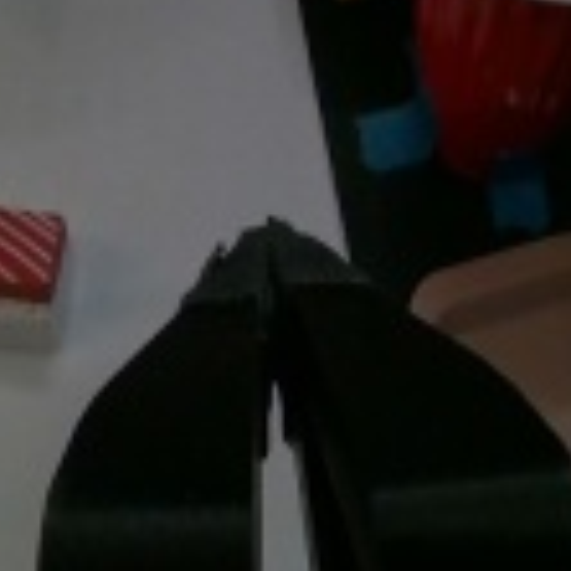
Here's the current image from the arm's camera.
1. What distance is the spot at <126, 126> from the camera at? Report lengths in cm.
About 37.7 cm from the camera.
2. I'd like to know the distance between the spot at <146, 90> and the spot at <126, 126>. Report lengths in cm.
About 1.9 cm apart.
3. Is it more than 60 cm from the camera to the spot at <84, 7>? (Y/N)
N
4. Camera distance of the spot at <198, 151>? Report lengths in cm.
Depth: 37.2 cm.
